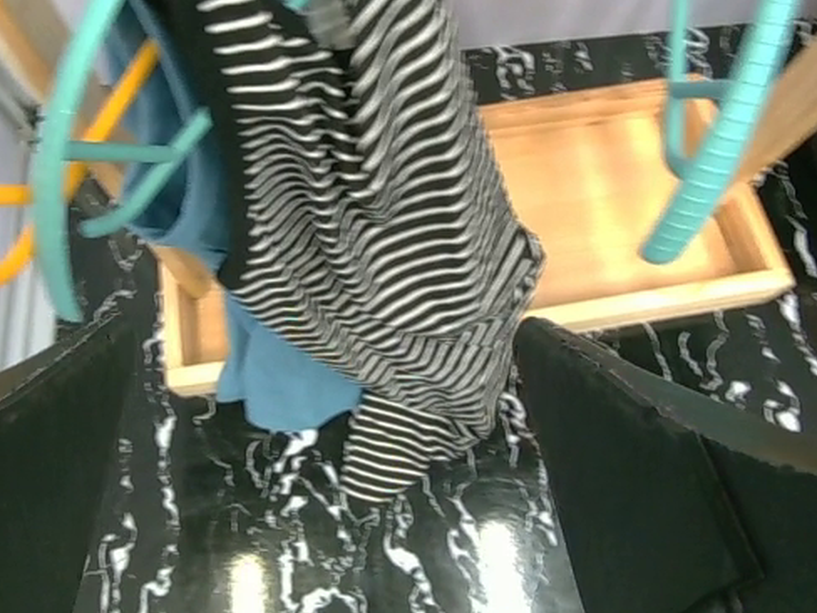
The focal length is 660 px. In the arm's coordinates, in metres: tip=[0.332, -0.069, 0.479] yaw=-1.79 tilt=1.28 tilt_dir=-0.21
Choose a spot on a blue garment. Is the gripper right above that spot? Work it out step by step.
Blue garment: pixel (292, 392)
Where the gripper would land: (354, 476)
Offset right in the picture ≈ -0.052 m
Offset up in the picture ≈ 0.064 m
Picture right, in the arm's axes = (cos(yaw), sin(yaw)) = (cos(-1.79), sin(-1.79)) = (-0.217, -0.976)
Picture up, in the arm's axes = (-sin(yaw), cos(yaw)) = (0.976, -0.217)
Move = offset right × picture right + offset up × picture up = -0.052 × (-0.217, -0.976) + 0.064 × (0.976, -0.217) = (0.074, 0.037) m
Target = tip + move = (0.332, -0.069) + (0.074, 0.037) = (0.406, -0.032) m
Distance to move = √(0.074² + 0.037²) = 0.083 m
Lined up (within 0.02 m)? 0.083 ≥ 0.02, so no
